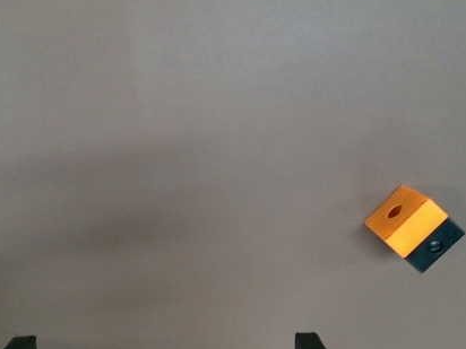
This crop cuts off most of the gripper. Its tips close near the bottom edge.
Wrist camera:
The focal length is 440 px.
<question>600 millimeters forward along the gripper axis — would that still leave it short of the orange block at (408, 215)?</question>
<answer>Nope.</answer>
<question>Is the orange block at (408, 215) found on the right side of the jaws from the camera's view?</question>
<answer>Yep.</answer>
